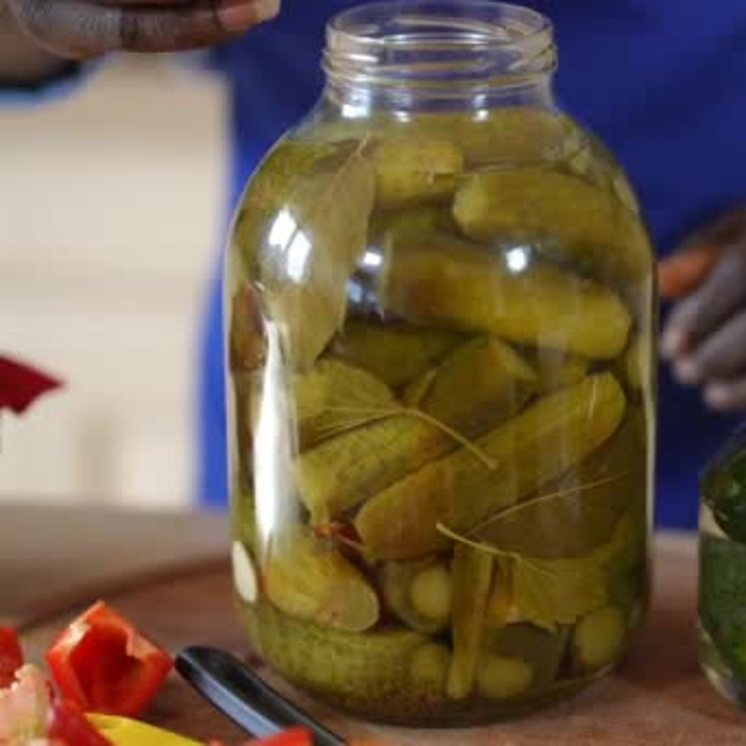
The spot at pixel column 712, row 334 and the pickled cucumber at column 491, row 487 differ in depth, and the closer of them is the pickled cucumber at column 491, row 487.
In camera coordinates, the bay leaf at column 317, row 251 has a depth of 104.0 centimeters.
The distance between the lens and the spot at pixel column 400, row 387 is 103.5 centimeters.
